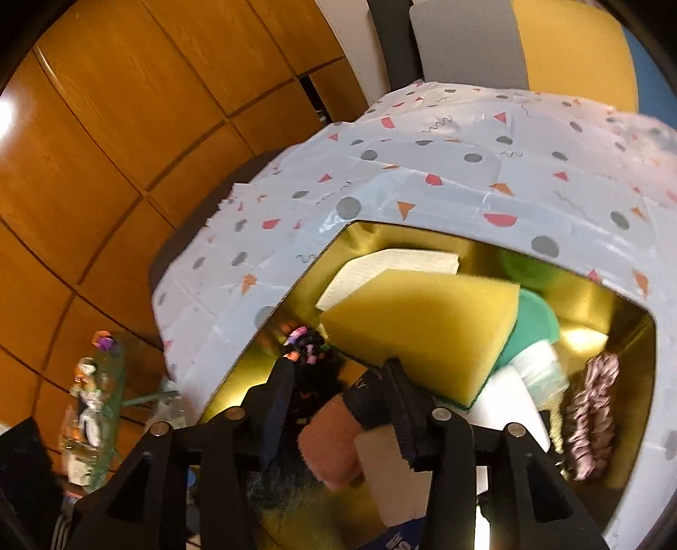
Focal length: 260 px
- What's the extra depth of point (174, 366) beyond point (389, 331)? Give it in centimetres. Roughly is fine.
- Estimated 20 cm.
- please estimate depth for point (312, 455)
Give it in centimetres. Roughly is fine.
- Maybe 14 cm.
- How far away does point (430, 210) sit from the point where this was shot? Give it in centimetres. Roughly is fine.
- It's 26 cm away.
